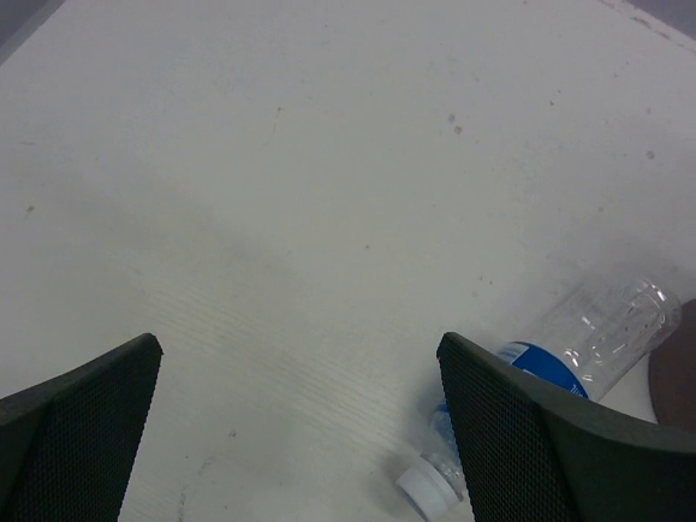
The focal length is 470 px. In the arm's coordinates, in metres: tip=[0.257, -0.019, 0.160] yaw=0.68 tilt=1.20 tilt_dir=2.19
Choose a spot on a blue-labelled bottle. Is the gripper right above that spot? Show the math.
Blue-labelled bottle: pixel (582, 349)
Going straight down, the gripper lands at: (261, 415)
Gap right in the image ≈ 0.225 m
Gap up in the image ≈ 0.049 m
Image right, in the arm's axes = (cos(yaw), sin(yaw)) = (cos(0.68), sin(0.68)) = (0.778, 0.629)
Image up, in the arm's axes = (-sin(yaw), cos(yaw)) = (-0.629, 0.778)
Move = gap right × image right + gap up × image up = 0.225 × (0.778, 0.629) + 0.049 × (-0.629, 0.778) = (0.144, 0.180) m
Target = tip + move = (0.257, -0.019) + (0.144, 0.180) = (0.401, 0.161) m
Length of the move = √(0.144² + 0.180²) = 0.231 m
Lined up (within 0.02 m)? 0.231 ≥ 0.02, so no
